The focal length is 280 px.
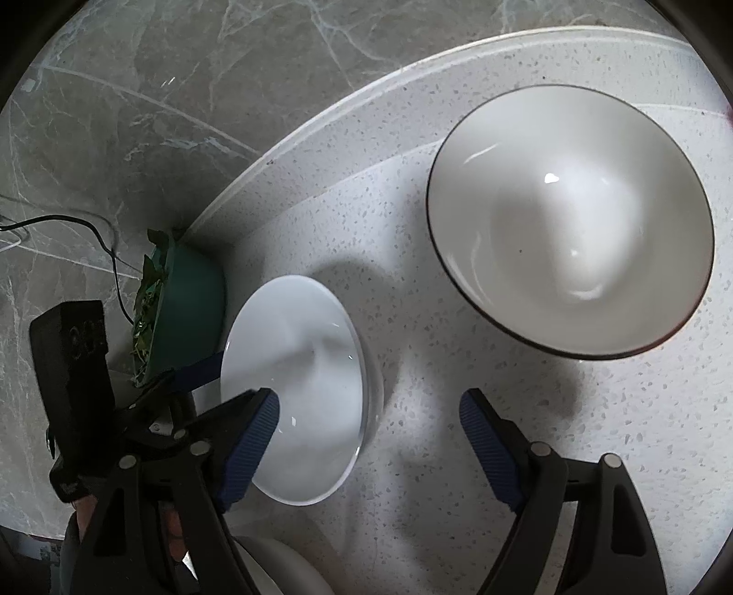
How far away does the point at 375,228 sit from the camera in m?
0.177

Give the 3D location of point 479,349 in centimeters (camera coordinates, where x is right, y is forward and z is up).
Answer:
(5.4, 12.7, -1.6)

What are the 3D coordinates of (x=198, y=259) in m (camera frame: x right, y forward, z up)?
(-0.181, 0.257, 0.060)

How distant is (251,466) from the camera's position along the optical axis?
77 mm

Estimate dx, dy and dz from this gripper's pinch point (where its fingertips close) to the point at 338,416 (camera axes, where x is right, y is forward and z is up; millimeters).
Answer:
(-18, 33, -25)

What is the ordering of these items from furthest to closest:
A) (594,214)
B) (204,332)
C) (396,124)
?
(204,332), (396,124), (594,214)

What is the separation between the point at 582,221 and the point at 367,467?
180mm

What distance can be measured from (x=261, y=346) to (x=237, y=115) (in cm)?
16.5

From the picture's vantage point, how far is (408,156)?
173 millimetres

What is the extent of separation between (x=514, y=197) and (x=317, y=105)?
13.8 centimetres

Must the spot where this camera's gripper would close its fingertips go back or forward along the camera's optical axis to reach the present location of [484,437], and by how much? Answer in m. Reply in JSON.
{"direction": "back", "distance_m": 0.047}

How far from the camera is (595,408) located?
0.088 metres

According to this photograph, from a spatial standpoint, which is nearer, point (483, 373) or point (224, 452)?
point (224, 452)

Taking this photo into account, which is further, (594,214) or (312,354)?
(312,354)

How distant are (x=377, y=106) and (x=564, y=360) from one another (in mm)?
179

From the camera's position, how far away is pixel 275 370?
0.177 meters

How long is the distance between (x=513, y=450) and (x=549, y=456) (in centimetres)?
1.2

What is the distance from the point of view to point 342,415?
16.1cm

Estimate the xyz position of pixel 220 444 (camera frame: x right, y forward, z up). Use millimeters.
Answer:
(-45, 72, -40)

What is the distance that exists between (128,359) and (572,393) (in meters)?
0.570

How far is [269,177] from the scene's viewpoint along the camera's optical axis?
204 mm

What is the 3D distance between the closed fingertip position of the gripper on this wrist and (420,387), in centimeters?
2.9

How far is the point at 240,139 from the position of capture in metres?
0.168

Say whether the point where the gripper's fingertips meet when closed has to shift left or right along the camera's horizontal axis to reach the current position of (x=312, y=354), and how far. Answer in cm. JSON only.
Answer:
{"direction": "left", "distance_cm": 3.6}

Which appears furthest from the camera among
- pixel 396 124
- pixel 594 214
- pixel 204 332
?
pixel 204 332

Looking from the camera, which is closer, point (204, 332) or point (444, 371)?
point (444, 371)

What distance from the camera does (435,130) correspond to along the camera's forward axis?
0.516ft
